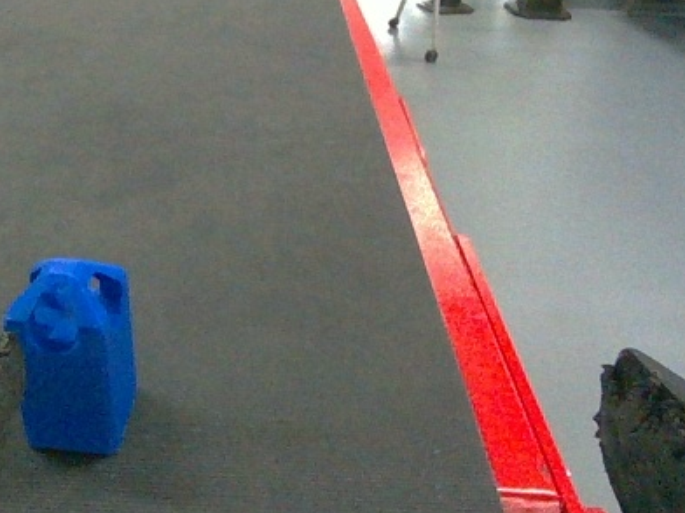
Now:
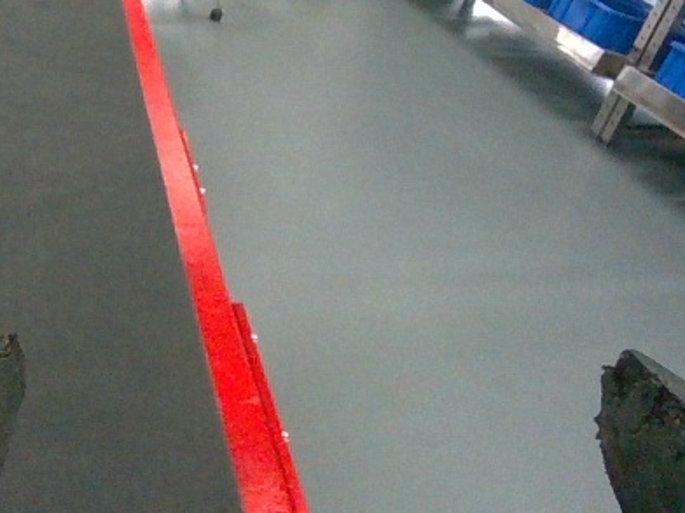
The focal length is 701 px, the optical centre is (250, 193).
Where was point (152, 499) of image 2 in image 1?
[375, 378]
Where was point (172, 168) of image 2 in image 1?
[391, 126]
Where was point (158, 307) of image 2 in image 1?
[379, 231]
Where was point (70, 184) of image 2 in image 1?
[294, 136]
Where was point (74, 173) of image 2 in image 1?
[297, 129]
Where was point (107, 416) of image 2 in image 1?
[330, 309]
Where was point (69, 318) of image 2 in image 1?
[293, 234]
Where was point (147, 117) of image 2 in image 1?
[366, 90]
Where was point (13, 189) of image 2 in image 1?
[241, 139]
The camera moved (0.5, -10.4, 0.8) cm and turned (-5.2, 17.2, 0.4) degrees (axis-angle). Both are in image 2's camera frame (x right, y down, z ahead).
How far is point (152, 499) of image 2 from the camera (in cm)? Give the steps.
Match in image 1: (375, 378)
Lens distortion: small
Corrected for the turn = (375, 378) rotated by (5.2, -17.2, -0.4) degrees = (163, 310)
Parallax in y = 310 - 499 = -189 px
Pixels from centre = 310 - 193 = 117 px
Depth = (focal length * move down - pixels from centre * move ahead) / parallax = (701 * (-10.4) - 117 * 0.8) / (-189) = (-7290.4 - 93.6) / (-189) = -7384 / (-189) = 39.1 cm
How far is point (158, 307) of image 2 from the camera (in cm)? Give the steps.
Match in image 1: (379, 231)
Lens distortion: small
Corrected for the turn = (379, 231) rotated by (5.2, -17.2, -0.4) degrees = (167, 167)
Parallax in y = 167 - 307 = -140 px
Pixels from centre = 167 - 193 = -26 px
Depth = (focal length * move down - pixels from centre * move ahead) / parallax = (701 * (-10.4) - (-26) * 0.8) / (-140) = (-7290.4 - (-20.8)) / (-140) = -7269.6 / (-140) = 51.9 cm
